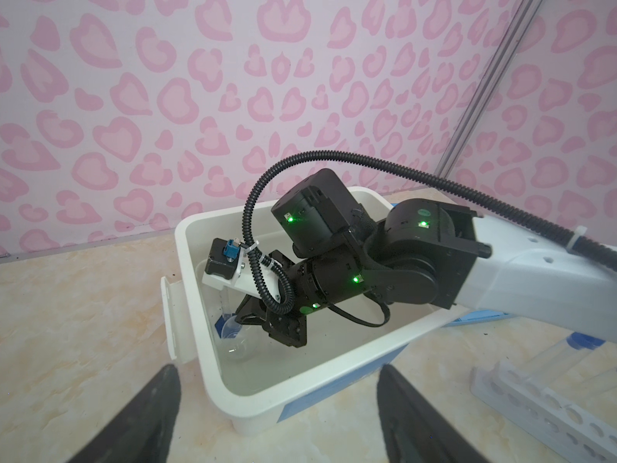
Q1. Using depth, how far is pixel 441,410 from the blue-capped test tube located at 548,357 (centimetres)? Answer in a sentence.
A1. The vector from pixel 441,410 to the blue-capped test tube located at 548,357 has a length of 14.4 centimeters.

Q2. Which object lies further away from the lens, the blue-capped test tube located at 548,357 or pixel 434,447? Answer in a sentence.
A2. Of the pair the blue-capped test tube located at 548,357 and pixel 434,447, the one farther out is the blue-capped test tube located at 548,357.

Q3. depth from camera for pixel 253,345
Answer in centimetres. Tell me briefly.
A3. Pixel 253,345 has a depth from the camera of 39.3 centimeters.

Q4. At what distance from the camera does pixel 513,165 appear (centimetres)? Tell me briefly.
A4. The scene depth at pixel 513,165 is 77.2 centimeters.

